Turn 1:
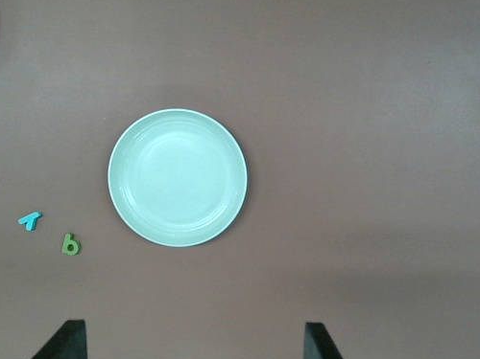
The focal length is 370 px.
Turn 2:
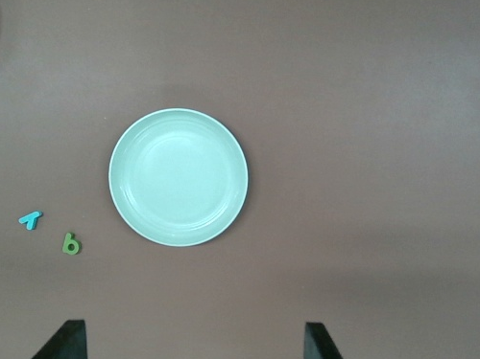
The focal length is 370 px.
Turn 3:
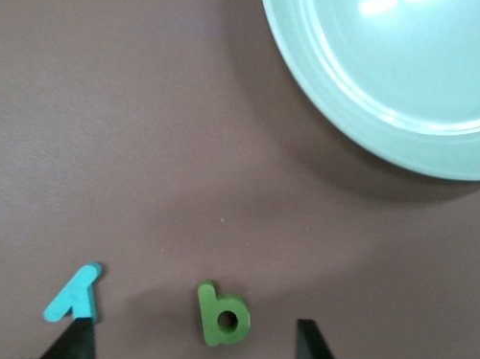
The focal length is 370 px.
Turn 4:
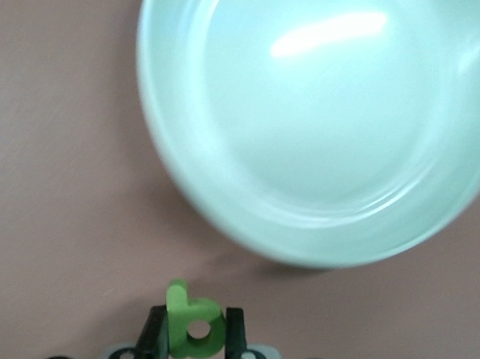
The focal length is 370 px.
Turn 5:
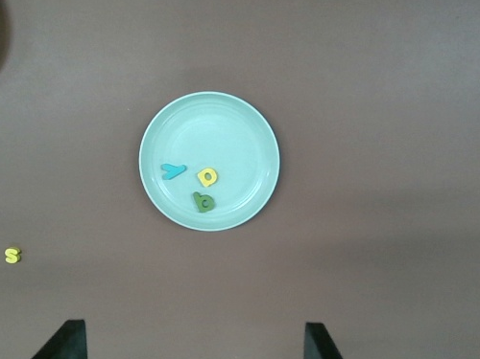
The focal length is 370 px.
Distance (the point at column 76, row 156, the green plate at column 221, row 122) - 0.223 meters
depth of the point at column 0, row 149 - 0.543 meters
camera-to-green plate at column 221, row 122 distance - 0.534 meters
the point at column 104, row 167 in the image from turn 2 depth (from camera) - 0.549 meters
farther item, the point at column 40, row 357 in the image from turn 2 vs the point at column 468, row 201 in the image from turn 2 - the point at column 468, row 201 in the image from turn 2
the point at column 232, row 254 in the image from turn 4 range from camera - 0.201 meters
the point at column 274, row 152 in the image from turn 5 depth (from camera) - 0.528 meters
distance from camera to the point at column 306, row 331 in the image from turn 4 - 0.214 meters
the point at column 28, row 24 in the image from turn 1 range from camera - 0.526 meters
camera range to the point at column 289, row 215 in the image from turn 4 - 0.197 meters
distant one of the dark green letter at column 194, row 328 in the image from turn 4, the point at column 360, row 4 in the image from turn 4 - the point at column 360, row 4 in the image from turn 4
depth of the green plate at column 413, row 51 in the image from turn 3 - 0.186 meters
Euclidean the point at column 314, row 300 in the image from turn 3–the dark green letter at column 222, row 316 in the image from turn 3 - 0.048 meters
